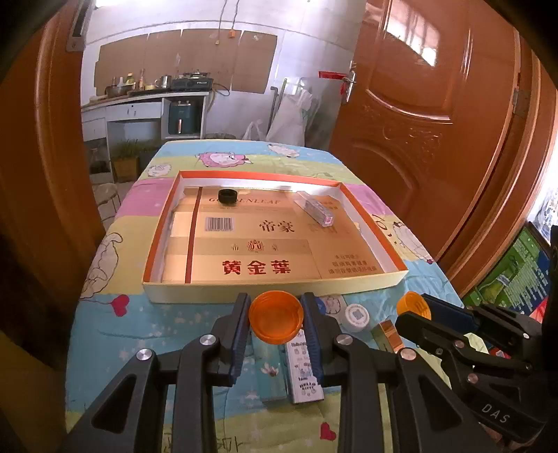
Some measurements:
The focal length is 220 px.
The black cap at (227, 196) and the tabletop cloth at (105, 313) are 25 cm apart.
Comparing how far the tabletop cloth at (105, 313) and the black cap at (227, 196) are from the camera, the farther is the black cap.
The z-distance from the camera to the spot at (298, 170) is 48 cm.
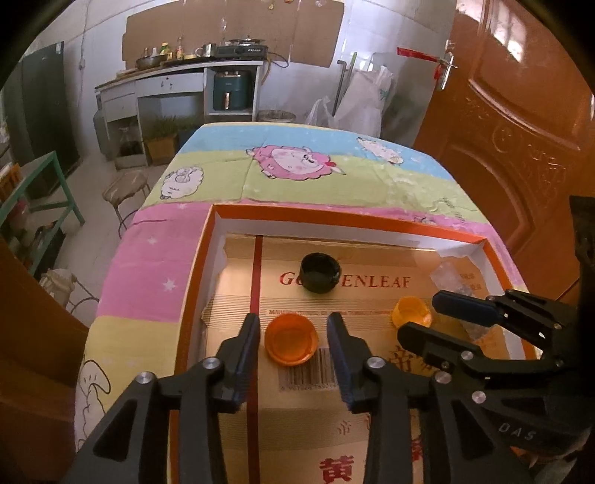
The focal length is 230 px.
The orange cap at (291, 343) and the stool at (125, 188) are 109 cm apart.
Comparing how far the spot at (352, 302) and the orange cap at (291, 343) are from the camera, the farther is the spot at (352, 302).
The z-distance from the camera to the black cap at (320, 273) is 17 cm.
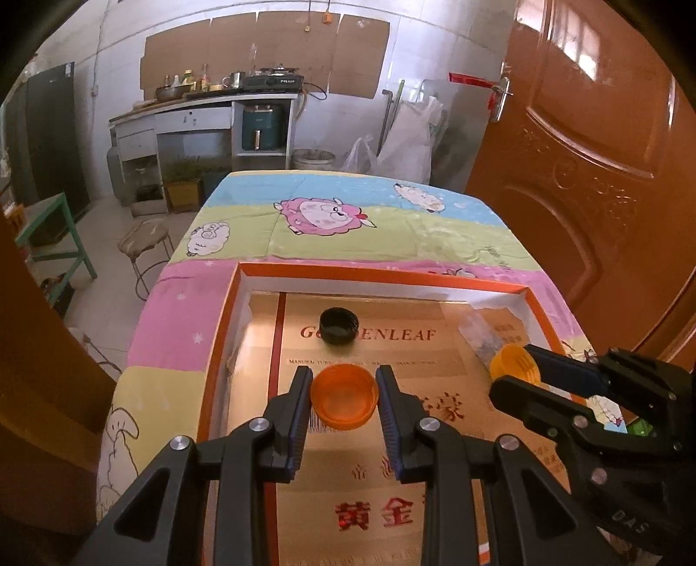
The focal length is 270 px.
The shallow orange-rimmed cardboard box at (374, 274) and the black cap at (339, 325) are 5 cm apart.
Comparing how far the stool at (146, 237) and the cartoon-sheep cloth at (348, 218) are from the camera, the farther is the stool.
The z-distance from the camera to the shallow orange-rimmed cardboard box at (374, 274) is 23 cm.
